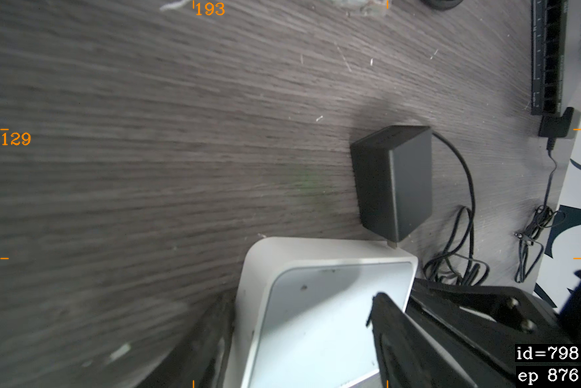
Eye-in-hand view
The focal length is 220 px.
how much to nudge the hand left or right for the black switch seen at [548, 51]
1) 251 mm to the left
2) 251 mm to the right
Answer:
2
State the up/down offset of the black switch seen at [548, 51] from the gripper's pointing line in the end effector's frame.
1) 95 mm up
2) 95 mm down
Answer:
1
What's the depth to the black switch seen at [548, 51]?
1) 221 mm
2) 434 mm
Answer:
1
